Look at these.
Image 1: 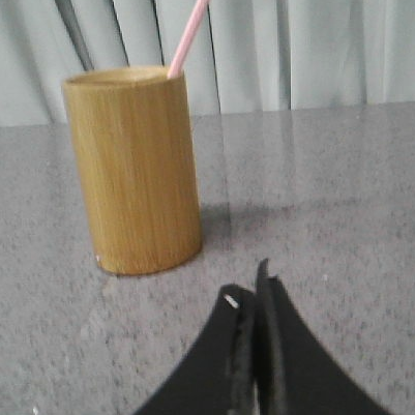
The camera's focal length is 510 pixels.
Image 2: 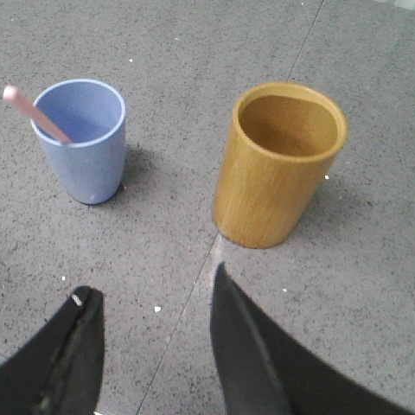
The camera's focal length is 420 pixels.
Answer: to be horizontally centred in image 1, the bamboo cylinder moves right.
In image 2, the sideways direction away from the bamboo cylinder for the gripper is left.
